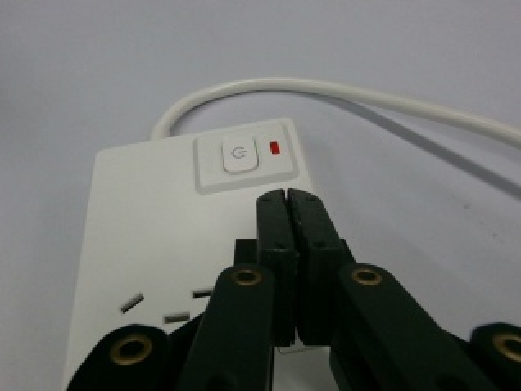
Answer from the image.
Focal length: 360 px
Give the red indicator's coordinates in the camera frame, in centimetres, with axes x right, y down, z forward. 0.8, -1.8, 13.7
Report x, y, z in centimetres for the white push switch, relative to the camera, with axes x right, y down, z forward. -0.6, -1.6, 13.6
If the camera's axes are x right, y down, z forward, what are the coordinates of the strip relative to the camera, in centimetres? -3.7, 1.4, 12.3
